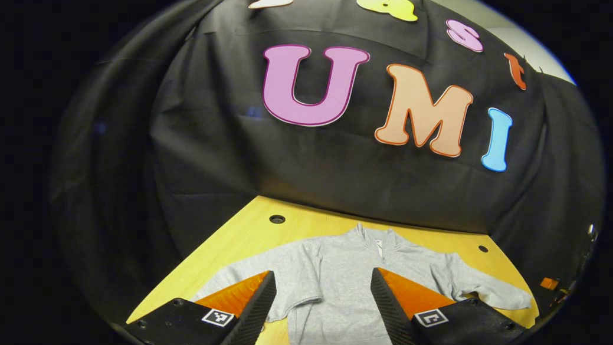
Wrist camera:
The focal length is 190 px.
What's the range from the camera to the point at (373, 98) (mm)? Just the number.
493
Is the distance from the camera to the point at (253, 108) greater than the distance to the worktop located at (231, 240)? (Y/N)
Y
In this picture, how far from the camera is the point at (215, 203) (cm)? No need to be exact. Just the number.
66
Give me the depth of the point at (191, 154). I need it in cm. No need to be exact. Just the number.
60
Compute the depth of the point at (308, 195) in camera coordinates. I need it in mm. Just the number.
643
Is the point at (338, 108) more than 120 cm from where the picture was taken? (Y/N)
N
